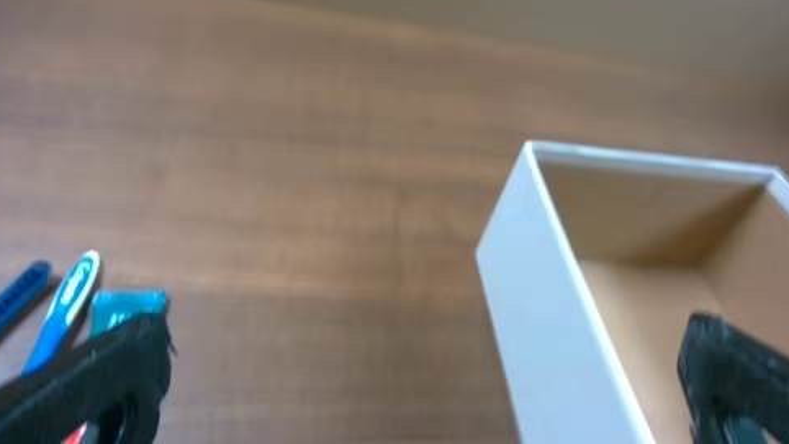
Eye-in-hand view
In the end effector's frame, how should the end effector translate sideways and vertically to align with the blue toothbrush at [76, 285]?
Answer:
Move 18 cm left and 11 cm down.
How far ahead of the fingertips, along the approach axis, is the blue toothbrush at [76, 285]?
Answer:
Roughly 15 cm.
